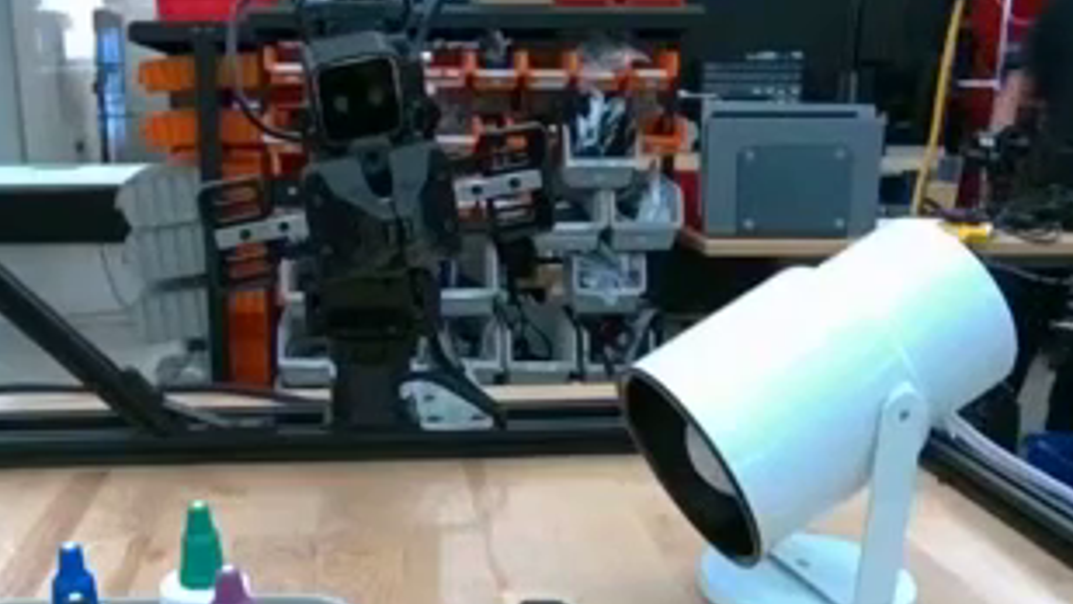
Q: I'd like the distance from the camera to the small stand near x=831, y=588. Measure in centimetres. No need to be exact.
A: 53cm or so.
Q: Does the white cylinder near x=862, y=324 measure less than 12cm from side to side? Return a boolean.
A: true
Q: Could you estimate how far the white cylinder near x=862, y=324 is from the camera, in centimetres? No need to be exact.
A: 48cm or so.
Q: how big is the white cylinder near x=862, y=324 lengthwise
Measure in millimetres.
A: That's around 170mm.
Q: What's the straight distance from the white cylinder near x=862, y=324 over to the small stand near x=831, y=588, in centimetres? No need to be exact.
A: Straight line: 13cm.
